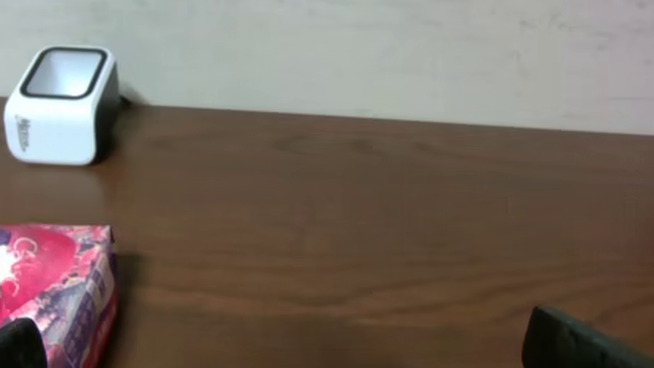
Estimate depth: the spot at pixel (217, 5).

Around 53.4 centimeters.

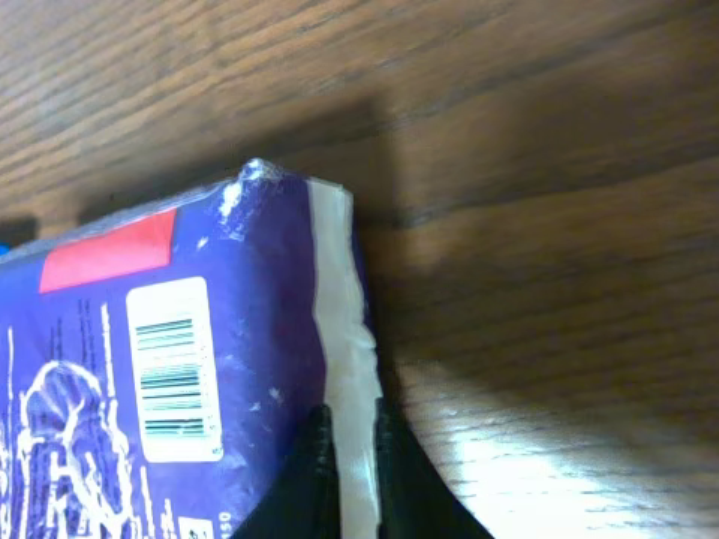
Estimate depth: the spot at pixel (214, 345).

Around 8.5 centimeters.

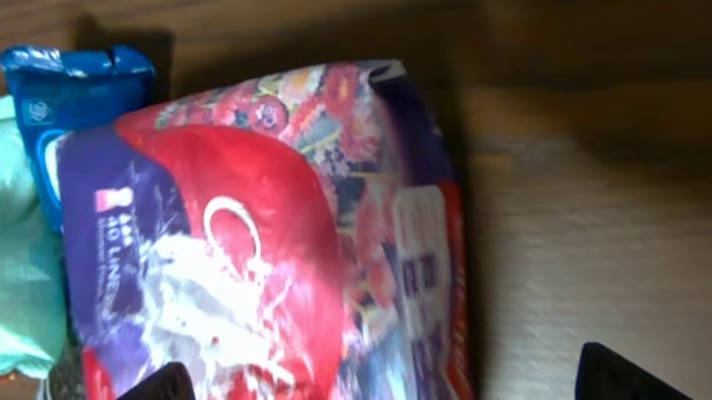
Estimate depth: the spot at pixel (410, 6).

Around 16.2 centimeters.

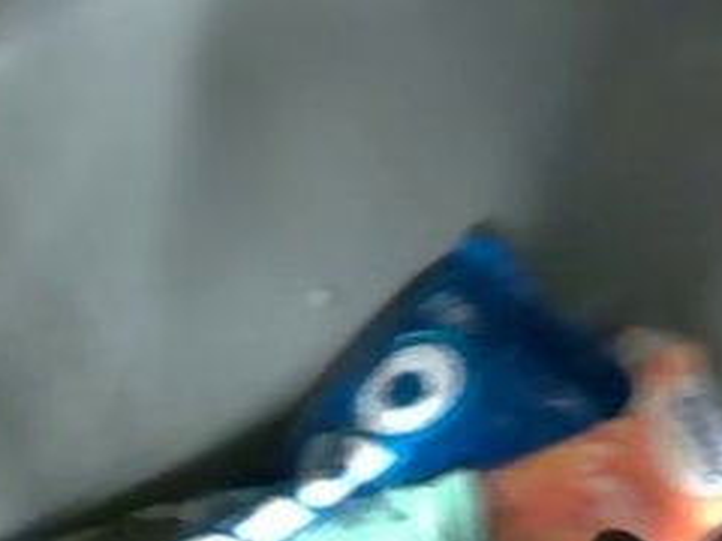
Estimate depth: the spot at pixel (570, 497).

Around 27.2 centimeters.

